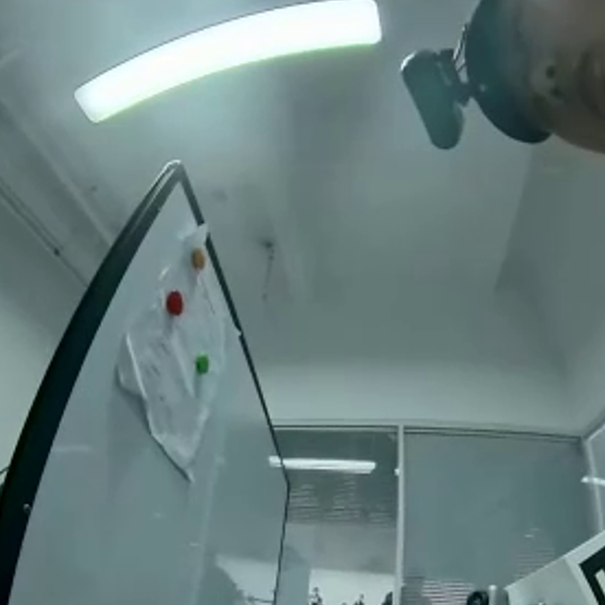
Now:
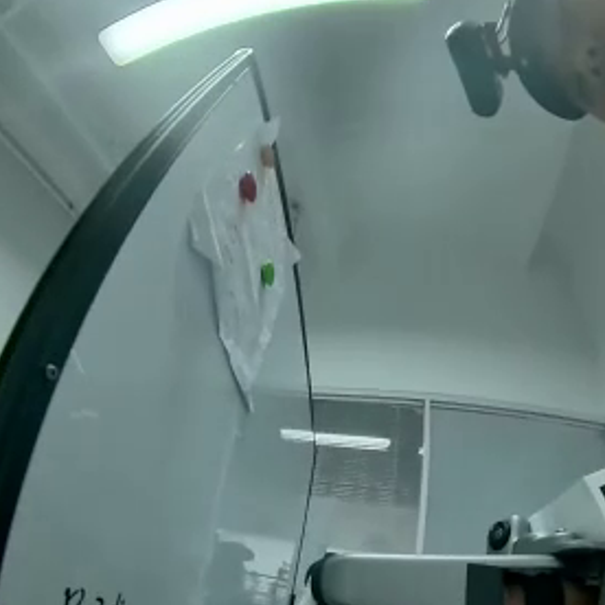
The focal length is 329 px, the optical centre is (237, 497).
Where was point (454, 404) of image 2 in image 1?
[428, 428]
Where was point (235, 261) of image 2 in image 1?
[164, 372]
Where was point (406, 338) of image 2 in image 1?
[379, 368]
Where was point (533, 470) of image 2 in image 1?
[508, 486]
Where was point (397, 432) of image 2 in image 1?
[379, 456]
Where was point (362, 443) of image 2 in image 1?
[348, 468]
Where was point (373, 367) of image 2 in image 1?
[348, 397]
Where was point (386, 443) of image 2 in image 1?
[372, 466]
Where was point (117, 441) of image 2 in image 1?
[71, 534]
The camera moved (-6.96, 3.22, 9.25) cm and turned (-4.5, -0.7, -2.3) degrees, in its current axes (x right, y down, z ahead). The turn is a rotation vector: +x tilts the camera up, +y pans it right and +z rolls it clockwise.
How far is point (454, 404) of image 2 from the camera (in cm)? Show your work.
Same point in image 1: (428, 428)
Lens distortion: too large to triangulate
Depth: about 177.2 cm
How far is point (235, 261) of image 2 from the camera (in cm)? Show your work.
Same point in image 1: (164, 372)
Lens distortion: too large to triangulate
Depth: about 25.1 cm
